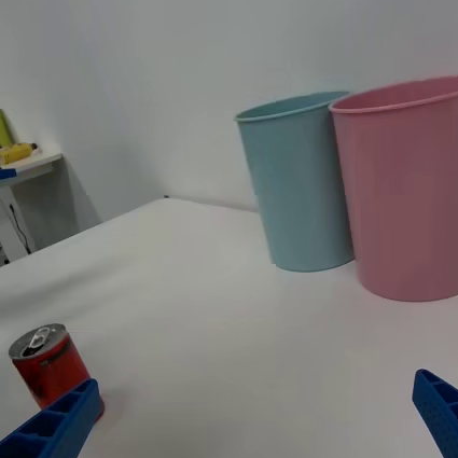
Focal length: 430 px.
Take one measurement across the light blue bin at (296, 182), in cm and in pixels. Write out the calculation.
True span ≈ 26.9 cm
Edges: (290, 99), (324, 270)
Apparent span = √((324 − 290)² + (270 − 99)²) = 174 px
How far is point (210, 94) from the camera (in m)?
0.851
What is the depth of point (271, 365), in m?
0.444
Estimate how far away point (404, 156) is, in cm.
41.6
